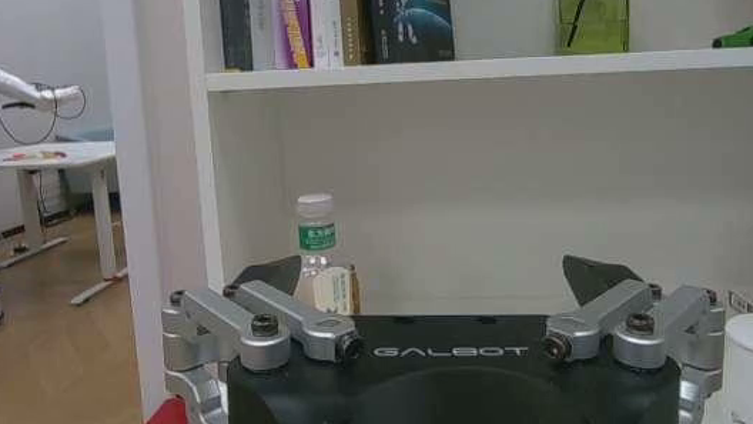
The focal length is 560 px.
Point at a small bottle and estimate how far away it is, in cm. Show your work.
Location: (599, 30)
Opposite edges: (558, 10), (628, 10)
Size in pixels = 628 − 558 = 70 px
Physical size ≈ 9.1 cm
Depth = focal length × physical size / size in pixels = 560 × 9.1 / 70 = 72.8 cm
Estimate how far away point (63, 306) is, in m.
2.907
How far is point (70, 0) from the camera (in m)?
5.188
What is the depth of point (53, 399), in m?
2.028
